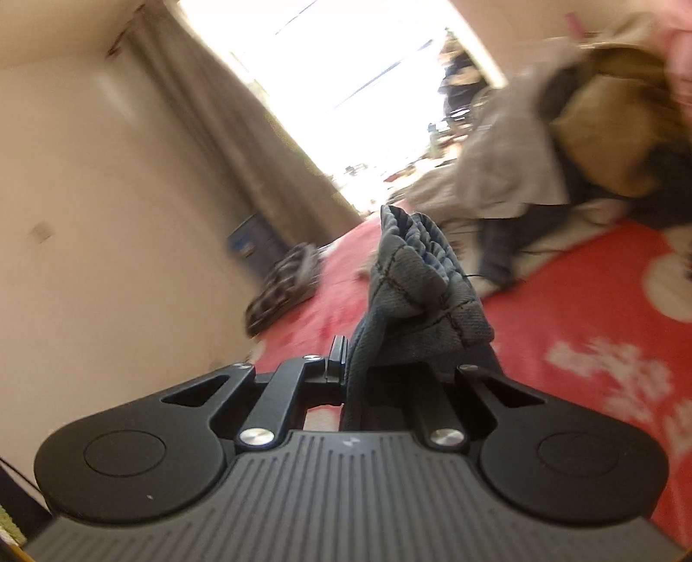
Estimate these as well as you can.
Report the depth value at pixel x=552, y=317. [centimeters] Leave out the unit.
29.6
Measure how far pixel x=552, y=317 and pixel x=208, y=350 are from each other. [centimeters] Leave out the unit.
156.5
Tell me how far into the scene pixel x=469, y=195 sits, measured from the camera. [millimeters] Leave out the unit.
472
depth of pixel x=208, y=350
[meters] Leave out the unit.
1.504
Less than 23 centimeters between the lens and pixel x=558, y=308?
nope
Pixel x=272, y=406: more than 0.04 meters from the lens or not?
yep
